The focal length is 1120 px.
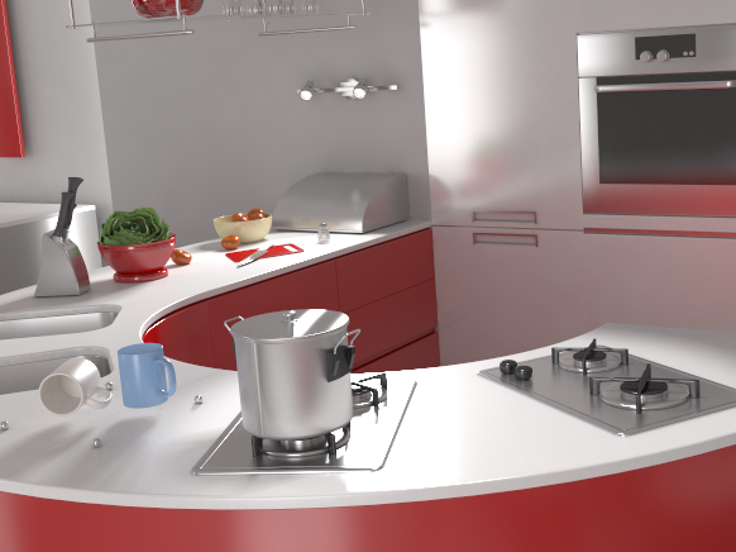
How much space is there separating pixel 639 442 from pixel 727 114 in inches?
77.3

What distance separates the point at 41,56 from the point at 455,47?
240 centimetres

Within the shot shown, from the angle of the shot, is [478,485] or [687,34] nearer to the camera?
[478,485]

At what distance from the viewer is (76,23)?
5216mm

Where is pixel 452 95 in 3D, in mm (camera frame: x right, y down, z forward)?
(297, -636, 3934)

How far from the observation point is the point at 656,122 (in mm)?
3532

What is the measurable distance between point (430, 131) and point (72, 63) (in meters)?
2.09

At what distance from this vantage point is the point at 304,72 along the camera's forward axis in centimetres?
428

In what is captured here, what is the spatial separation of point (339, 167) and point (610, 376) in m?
2.37

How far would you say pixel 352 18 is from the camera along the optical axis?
4108 mm

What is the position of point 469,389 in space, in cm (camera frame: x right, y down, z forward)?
(19, 21, 206)

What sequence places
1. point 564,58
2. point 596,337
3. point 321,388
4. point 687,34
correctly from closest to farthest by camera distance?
point 321,388
point 596,337
point 687,34
point 564,58

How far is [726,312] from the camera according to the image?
3.53m

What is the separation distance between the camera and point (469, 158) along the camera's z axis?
394 cm

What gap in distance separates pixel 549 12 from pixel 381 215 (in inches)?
36.0

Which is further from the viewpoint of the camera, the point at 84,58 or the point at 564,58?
the point at 84,58

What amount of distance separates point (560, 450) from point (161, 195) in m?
3.39

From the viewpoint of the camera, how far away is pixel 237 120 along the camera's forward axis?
451 centimetres

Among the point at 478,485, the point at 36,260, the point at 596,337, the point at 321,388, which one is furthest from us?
the point at 36,260

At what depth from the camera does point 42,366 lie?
8.47 ft

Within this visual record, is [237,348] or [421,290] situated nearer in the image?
[237,348]

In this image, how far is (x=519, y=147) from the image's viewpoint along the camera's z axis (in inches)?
151

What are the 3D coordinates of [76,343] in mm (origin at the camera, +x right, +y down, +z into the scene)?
(-671, 156, 2634)
